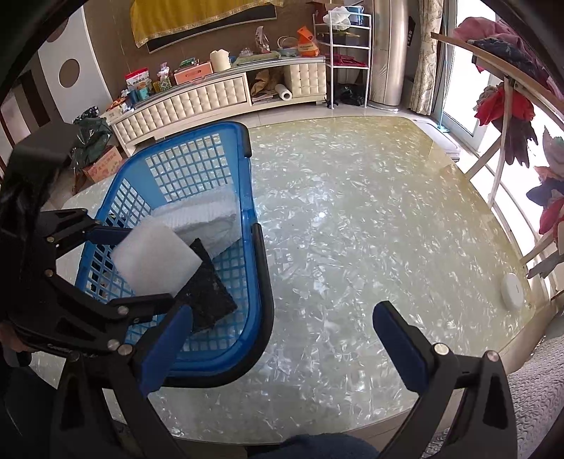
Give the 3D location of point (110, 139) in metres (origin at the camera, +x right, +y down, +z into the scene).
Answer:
(-1.357, -0.787, 1.145)

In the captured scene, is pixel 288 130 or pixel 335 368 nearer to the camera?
pixel 335 368

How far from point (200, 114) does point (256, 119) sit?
1.410 feet

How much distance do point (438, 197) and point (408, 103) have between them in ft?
5.637

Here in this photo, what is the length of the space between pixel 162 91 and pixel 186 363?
5.510 feet

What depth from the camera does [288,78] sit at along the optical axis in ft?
4.244

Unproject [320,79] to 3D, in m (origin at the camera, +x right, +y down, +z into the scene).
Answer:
(0.269, -1.182, 1.256)

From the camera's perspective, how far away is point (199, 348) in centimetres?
20.9

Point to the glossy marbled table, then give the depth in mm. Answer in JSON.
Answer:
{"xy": [370, 230], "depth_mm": 278}

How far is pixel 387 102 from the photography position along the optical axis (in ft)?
4.433

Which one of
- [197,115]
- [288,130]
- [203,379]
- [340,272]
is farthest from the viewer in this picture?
[197,115]

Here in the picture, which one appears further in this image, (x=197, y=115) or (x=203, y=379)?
(x=197, y=115)

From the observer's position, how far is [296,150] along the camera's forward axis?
39.4cm

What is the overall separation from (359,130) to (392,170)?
0.152 metres

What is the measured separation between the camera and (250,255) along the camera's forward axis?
0.399 feet

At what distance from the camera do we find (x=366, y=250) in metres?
0.261

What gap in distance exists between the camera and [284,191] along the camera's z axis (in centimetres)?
33.3

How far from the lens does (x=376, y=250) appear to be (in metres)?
0.259
